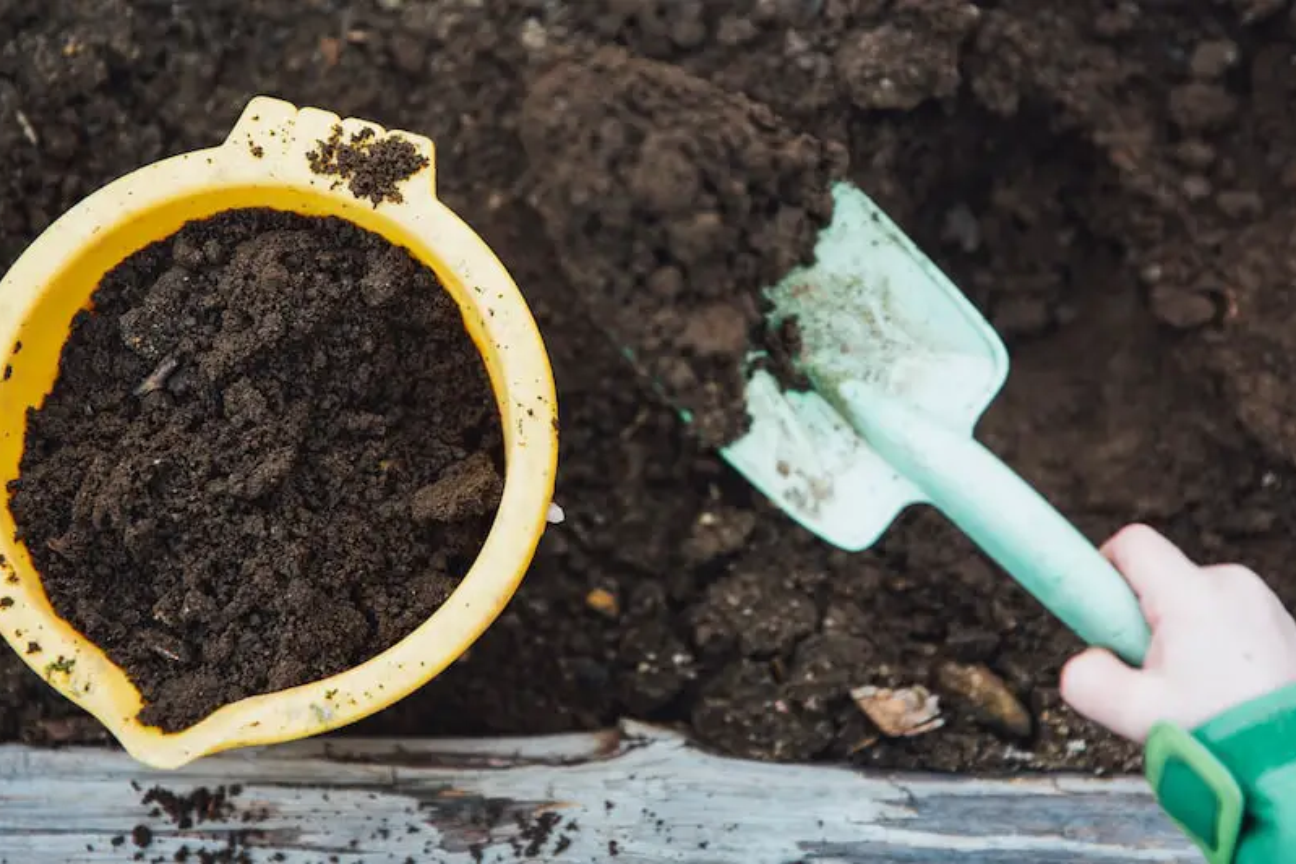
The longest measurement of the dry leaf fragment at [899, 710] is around 1.0 inches.
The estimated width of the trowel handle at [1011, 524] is 0.7 inches.
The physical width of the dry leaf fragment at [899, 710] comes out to 0.5 inches.
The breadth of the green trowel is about 2.8 inches.
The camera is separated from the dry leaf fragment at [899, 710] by 18.2 inches.
